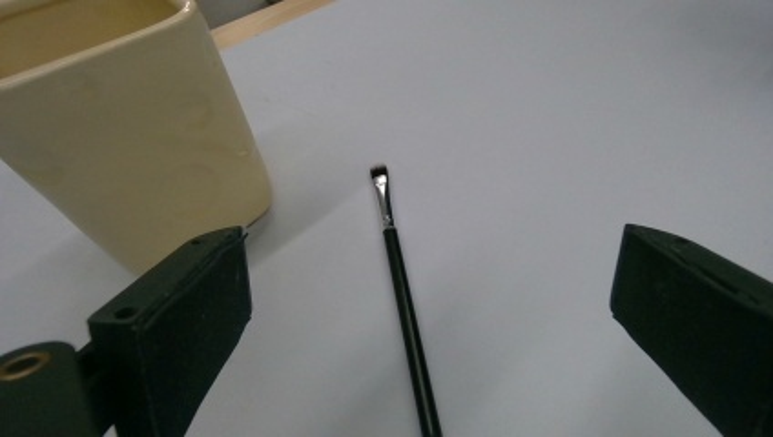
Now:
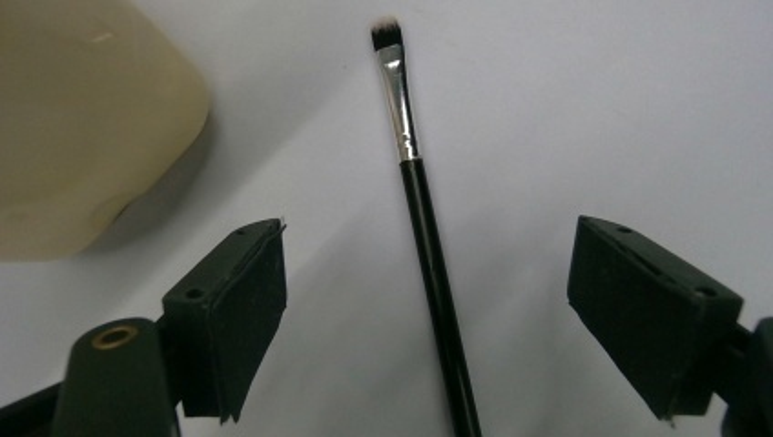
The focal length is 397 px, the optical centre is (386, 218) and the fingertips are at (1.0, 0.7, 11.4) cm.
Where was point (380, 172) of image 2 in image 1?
[371, 241]
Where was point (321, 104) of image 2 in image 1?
[337, 205]
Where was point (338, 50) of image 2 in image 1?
[350, 179]
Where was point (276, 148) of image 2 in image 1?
[307, 226]
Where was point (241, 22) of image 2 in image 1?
[296, 166]
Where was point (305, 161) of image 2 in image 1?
[324, 233]
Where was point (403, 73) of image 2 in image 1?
[387, 187]
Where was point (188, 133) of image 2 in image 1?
[253, 212]
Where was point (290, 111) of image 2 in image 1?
[318, 208]
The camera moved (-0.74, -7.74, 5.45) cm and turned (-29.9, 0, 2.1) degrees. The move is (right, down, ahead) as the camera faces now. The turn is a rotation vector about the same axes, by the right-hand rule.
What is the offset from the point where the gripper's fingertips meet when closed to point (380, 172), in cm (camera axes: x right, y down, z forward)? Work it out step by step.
Same point in image 1: (371, 241)
Lens distortion: small
With the camera's turn undone = (371, 241) rotated by (29.9, 0, -2.1) degrees = (366, 20)
Parallax in y = 20 - 172 = -152 px
Pixels from centre = 20 - 218 = -198 px
Depth = (focal length · move down - pixels from centre · move ahead) / parallax = (397 · (-7.74) - (-198) · 5.45) / (-152) = (-3072.78 - (-1079.1)) / (-152) = -1993.68 / (-152) = 13.1 cm
Right of the camera = (x - centre x) · depth / focal length = (380 - 386) · 13.1 / 397 = -0.2 cm
Down from the camera = (y - centre y) · depth / focal length = (172 - 218) · 13.1 / 397 = -1.5 cm
Offset = (right, down, depth) - fingertips = (-0.2, -1.5, 13.1) - (1.0, 0.7, 11.4) = (-1.2, -2.2, 1.7) cm
Would closing now pinch that exact spot? no
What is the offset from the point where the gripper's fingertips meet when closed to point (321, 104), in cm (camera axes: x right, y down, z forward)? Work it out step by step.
Same point in image 1: (337, 205)
Lens distortion: small
With the camera's turn undone = (337, 205) rotated by (29.9, 0, -2.1) degrees = (324, -26)
Parallax in y = -26 - 104 = -130 px
Pixels from centre = -26 - 218 = -244 px
Depth = (focal length · move down - pixels from centre · move ahead) / parallax = (397 · (-7.74) - (-244) · 5.45) / (-130) = (-3072.78 - (-1329.8)) / (-130) = -1742.98 / (-130) = 13.4 cm
Right of the camera = (x - centre x) · depth / focal length = (321 - 386) · 13.4 / 397 = -2.2 cm
Down from the camera = (y - centre y) · depth / focal length = (104 - 218) · 13.4 / 397 = -3.8 cm
Offset = (right, down, depth) - fingertips = (-2.2, -3.8, 13.4) - (1.0, 0.7, 11.4) = (-3.2, -4.5, 2.0) cm
Would closing now pinch that exact spot? no
